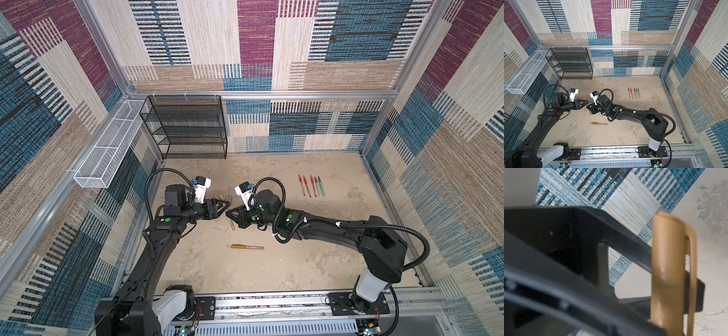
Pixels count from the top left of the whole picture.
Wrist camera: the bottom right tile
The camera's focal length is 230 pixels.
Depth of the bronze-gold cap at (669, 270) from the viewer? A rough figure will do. 8 cm
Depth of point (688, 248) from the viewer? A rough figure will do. 8 cm
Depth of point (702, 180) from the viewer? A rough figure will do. 47 cm
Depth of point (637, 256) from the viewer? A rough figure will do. 12 cm
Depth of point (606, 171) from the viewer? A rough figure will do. 52 cm
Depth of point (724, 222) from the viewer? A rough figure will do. 37 cm
